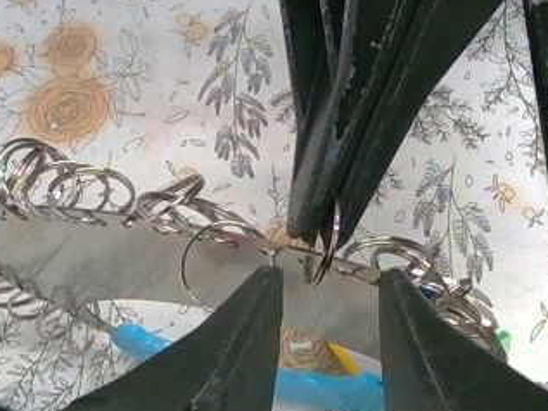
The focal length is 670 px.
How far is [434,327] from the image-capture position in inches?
4.11

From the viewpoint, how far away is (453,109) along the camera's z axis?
31.9cm

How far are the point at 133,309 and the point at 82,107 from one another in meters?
0.12

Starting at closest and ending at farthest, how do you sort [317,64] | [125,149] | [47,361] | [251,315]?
1. [251,315]
2. [317,64]
3. [47,361]
4. [125,149]

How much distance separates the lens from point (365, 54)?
0.441ft

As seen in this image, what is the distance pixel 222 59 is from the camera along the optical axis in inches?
13.82

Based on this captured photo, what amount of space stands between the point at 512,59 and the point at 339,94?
22.4 cm

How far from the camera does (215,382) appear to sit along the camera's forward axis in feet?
0.28

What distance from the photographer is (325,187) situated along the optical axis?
14.7 cm

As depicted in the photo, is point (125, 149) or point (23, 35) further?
point (23, 35)

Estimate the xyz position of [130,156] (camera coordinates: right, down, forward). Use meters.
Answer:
(-0.068, -0.024, 0.329)

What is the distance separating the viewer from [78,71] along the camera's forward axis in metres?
0.36

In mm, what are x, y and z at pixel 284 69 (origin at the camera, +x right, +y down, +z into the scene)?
(6, -69, 342)

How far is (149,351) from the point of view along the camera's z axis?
27.5 cm

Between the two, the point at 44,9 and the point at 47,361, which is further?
the point at 44,9

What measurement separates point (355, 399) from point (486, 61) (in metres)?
0.18

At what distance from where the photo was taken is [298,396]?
0.826ft

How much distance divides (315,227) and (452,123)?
0.18m

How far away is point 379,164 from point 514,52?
22.1 centimetres

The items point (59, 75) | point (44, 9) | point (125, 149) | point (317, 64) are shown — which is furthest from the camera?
point (44, 9)

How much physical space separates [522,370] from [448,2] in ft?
0.59

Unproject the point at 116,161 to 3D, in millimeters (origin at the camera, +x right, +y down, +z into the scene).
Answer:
(-74, -21, 329)

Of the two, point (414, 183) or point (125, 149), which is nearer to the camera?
point (414, 183)
